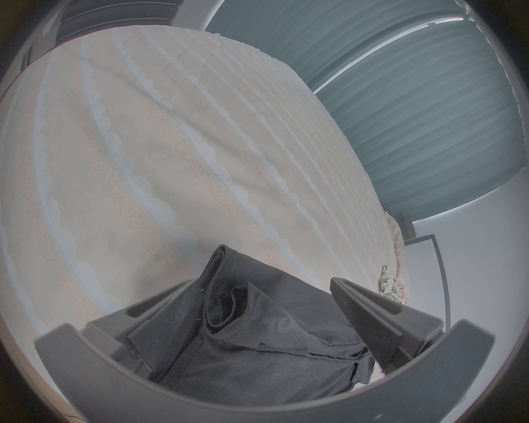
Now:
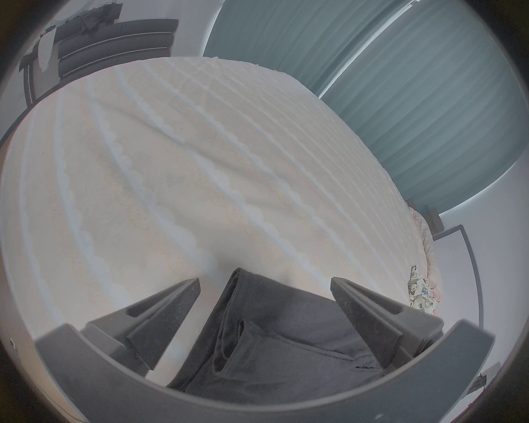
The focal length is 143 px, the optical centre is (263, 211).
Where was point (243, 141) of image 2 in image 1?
[235, 119]
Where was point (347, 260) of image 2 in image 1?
[326, 251]
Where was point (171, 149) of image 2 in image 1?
[158, 115]
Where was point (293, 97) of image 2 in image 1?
[289, 86]
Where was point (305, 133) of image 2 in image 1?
[296, 123]
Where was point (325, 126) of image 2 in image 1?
[317, 120]
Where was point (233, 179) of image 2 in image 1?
[221, 155]
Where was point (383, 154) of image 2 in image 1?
[367, 158]
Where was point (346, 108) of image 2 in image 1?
[338, 108]
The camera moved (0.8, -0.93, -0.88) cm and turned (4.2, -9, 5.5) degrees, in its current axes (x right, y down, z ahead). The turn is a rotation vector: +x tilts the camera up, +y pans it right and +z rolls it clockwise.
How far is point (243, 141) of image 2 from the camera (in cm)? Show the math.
In image 1: (235, 119)
Lens distortion: too large to triangulate
Depth by eye ≈ 21.9 cm
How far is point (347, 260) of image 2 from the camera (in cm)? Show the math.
In image 1: (326, 251)
Lens distortion: too large to triangulate
Depth by eye ≈ 21.9 cm
